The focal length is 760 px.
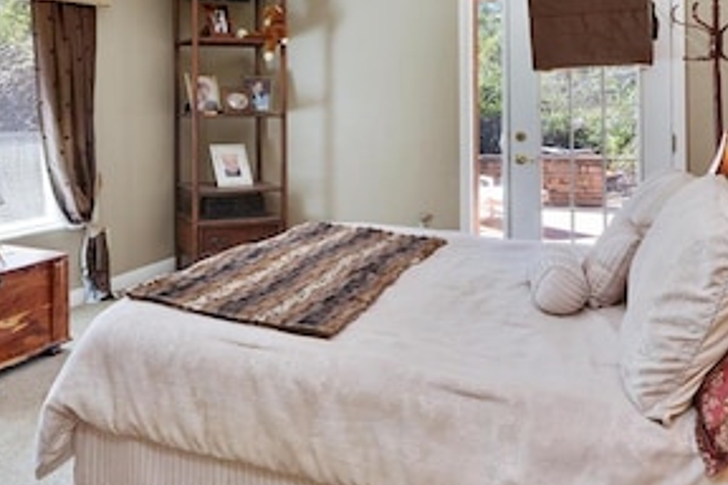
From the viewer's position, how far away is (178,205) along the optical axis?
5.24 metres

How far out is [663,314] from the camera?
1.77 m

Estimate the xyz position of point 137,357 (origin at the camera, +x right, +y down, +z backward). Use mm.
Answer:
(-606, 302, -2012)

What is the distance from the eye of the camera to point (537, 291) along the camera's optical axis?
2.42 metres

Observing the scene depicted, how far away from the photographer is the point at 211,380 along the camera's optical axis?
1.96 m

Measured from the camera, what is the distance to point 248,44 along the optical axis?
5.00 meters

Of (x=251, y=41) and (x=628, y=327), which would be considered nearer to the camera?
(x=628, y=327)

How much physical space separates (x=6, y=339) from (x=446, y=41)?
317 centimetres

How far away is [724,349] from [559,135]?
127 inches

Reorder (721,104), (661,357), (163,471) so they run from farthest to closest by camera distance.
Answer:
(721,104) > (163,471) > (661,357)

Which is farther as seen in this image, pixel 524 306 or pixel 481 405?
pixel 524 306

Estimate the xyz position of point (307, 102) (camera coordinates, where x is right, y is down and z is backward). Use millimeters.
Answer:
(-408, -985, -5262)

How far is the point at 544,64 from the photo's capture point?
465 cm

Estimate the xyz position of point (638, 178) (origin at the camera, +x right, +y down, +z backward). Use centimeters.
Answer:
(153, -41, -477)

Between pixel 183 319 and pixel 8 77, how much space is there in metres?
2.44

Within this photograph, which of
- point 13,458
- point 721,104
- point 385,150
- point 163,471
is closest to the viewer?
point 163,471

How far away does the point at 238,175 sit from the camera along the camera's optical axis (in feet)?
16.8

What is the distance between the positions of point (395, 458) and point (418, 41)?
360 centimetres

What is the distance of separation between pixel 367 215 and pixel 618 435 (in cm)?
362

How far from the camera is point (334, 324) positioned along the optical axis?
6.94 feet

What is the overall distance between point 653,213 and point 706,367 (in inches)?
37.3

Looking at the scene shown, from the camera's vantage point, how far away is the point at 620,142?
4.76 metres

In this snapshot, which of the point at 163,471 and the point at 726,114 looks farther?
the point at 726,114
